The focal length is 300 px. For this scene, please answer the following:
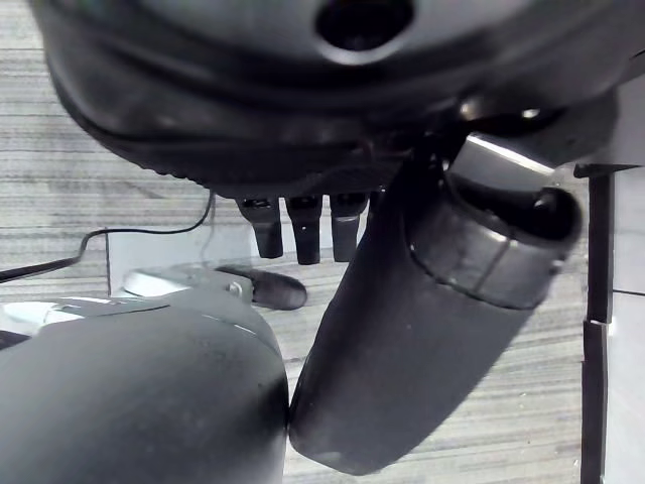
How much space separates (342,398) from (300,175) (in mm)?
59

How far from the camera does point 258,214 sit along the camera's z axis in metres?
0.131

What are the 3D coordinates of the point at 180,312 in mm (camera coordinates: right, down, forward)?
(-66, 24, 130)

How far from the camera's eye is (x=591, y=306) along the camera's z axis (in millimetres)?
740

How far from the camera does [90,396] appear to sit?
0.080 m

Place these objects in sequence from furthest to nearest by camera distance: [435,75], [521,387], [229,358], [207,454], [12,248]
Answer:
[521,387], [12,248], [229,358], [207,454], [435,75]

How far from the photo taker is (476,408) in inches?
28.36

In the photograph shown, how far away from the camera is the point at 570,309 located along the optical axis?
29.45 inches

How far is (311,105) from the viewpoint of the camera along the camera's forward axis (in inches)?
2.14

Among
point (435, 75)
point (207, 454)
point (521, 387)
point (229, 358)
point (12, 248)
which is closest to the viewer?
point (435, 75)

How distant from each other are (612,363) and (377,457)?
0.915m

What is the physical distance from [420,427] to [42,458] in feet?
0.285

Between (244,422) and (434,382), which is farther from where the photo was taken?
(244,422)

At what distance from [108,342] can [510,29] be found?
5.11 inches

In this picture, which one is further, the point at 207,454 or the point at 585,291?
the point at 585,291

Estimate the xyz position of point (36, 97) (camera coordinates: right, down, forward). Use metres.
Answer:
(-0.550, -0.289, 0.548)

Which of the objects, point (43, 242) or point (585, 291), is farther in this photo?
point (585, 291)

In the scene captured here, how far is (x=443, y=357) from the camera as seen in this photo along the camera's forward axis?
0.060 m

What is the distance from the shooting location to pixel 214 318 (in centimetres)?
14.1

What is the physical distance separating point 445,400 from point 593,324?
0.914m

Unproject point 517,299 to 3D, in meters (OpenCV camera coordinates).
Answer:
(0.030, 0.008, 0.051)

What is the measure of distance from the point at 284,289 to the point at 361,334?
1.835 ft

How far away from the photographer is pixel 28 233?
55.9 centimetres
